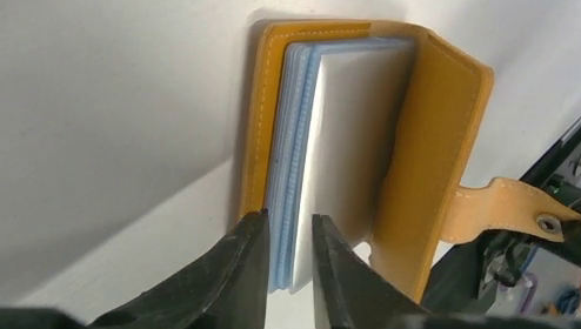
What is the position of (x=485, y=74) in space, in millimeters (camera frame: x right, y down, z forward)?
(59, -27, 152)

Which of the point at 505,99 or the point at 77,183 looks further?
the point at 505,99

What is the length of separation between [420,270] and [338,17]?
0.096 m

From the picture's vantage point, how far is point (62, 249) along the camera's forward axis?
143 mm

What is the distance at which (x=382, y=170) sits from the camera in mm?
210

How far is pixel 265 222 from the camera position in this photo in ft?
0.438

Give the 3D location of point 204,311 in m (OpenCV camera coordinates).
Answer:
(-0.013, 0.022, 0.076)

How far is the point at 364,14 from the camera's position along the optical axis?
0.628 feet

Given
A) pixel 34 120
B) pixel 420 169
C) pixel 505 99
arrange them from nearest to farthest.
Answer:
pixel 34 120 < pixel 420 169 < pixel 505 99

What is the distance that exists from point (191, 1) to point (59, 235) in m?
0.073

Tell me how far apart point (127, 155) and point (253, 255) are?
0.056 m

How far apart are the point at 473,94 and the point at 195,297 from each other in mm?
111

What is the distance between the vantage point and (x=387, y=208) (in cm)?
21.0

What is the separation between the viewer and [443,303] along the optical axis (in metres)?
0.384

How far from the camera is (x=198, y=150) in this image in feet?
0.534

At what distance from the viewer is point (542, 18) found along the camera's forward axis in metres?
0.308

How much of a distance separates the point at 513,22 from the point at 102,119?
23.8 cm

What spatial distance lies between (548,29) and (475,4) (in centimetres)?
10.6

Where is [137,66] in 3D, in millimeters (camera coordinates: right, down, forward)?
(-41, -26, 137)

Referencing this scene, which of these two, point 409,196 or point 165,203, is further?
point 409,196

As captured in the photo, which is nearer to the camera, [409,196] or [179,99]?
[179,99]

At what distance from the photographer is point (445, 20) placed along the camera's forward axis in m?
0.232

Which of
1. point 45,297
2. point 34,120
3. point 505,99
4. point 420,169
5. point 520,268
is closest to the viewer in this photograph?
point 34,120
